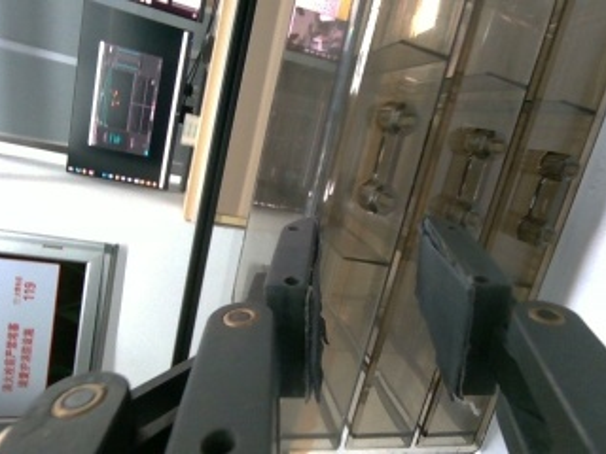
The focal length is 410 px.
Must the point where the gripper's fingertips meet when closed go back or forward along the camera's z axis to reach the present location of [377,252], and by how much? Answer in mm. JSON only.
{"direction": "forward", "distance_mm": 21}

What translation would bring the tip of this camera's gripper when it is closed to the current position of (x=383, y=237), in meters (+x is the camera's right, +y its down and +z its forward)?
(0.009, -0.004, 0.019)

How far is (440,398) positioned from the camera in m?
0.168

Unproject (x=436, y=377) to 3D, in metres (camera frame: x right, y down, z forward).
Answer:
(0.055, 0.062, 0.165)

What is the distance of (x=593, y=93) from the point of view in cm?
14.6

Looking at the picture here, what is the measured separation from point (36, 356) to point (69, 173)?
71.2cm

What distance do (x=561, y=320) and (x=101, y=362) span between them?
61.69 inches

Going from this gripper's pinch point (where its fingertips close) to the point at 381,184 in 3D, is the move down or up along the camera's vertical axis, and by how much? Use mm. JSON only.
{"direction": "up", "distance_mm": 20}

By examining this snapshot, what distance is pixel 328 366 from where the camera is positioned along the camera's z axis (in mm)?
147

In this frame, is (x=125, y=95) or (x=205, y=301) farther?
(x=125, y=95)

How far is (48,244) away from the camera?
125.9 centimetres

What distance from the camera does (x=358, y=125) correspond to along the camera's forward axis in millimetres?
112

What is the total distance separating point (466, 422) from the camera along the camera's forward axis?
17.5cm

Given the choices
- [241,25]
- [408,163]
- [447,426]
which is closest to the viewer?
[408,163]

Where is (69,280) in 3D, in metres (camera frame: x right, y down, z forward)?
(-0.712, 0.165, 1.298)

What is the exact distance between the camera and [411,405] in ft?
0.544

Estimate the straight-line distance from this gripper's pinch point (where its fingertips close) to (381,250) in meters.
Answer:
0.023

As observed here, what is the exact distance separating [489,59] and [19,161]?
6.367 ft

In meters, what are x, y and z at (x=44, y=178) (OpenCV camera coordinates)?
(-0.903, -0.170, 1.492)

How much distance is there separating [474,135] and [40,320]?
58.98 inches

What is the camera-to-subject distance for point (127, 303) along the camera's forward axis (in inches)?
53.29

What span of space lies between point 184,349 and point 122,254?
1.303ft

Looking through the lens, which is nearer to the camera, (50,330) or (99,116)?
(50,330)

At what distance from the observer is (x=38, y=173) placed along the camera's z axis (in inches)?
61.34

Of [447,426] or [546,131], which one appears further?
[447,426]

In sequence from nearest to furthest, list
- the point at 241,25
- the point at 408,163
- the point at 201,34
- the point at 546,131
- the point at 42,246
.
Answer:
the point at 408,163 → the point at 546,131 → the point at 241,25 → the point at 42,246 → the point at 201,34

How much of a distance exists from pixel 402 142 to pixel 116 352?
1494 millimetres
